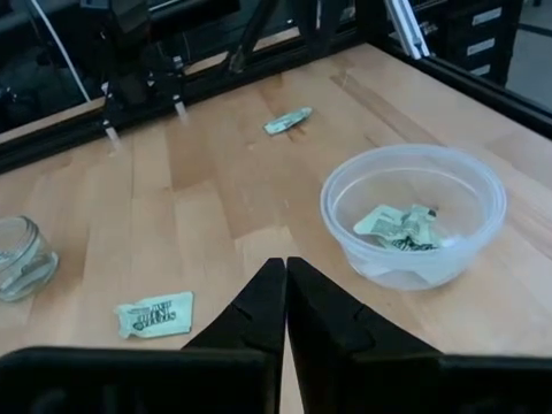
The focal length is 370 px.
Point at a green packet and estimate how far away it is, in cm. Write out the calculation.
Location: (158, 316)
Opposite edges: (120, 321), (190, 311)
Size in pixels = √((190 − 120)² + (321 − 311)²) = 71 px
Real size ≈ 5.5 cm
Depth = focal length × real size / size in pixels = 370 × 5.5 / 71 = 28.7 cm
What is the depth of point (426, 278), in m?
0.230
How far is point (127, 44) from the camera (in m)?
0.481
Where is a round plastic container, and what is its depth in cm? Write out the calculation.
Location: (400, 176)
Opposite edges: (413, 145), (413, 289)
Size in pixels = 289 − 145 = 144 px
Real size ≈ 10.1 cm
Depth = focal length × real size / size in pixels = 370 × 10.1 / 144 = 26.0 cm
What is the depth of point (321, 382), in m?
0.071
